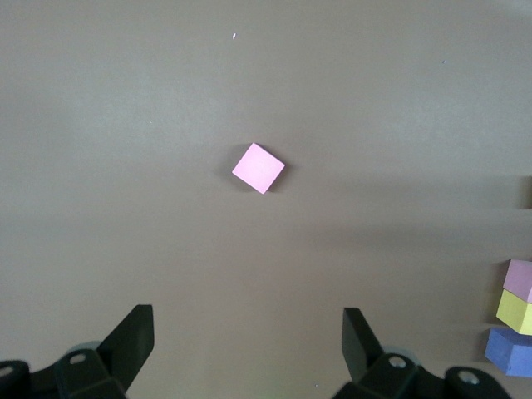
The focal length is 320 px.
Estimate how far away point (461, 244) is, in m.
0.605
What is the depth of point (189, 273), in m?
0.622
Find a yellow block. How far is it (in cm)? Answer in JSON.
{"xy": [514, 312], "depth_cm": 59.3}
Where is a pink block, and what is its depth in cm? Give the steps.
Pixel: (259, 168)
Endpoints: (243, 157), (274, 179)
Apparent span = sqrt((274 - 243)^2 + (179 - 157)^2) = 38 px
Real span: about 6.2 cm
Distance = focal length * real span / apparent span = 320 * 6.2 / 38 = 52.2 cm
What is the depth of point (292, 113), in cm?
56.6
